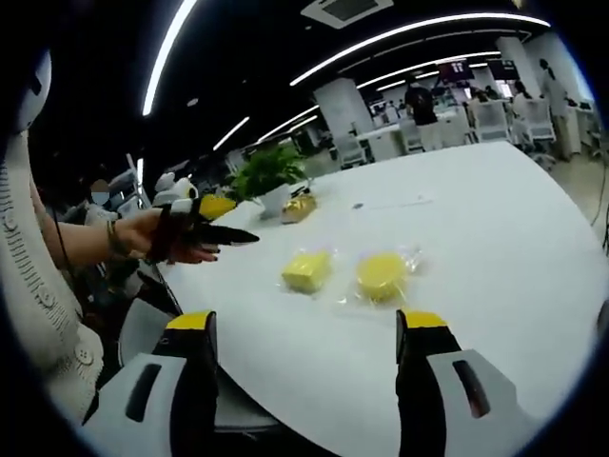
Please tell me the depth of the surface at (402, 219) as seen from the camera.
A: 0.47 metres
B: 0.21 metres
A
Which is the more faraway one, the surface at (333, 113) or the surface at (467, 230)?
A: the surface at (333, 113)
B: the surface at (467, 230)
A
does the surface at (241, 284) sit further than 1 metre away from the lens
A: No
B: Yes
A
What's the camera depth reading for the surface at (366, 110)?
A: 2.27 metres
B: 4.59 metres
B
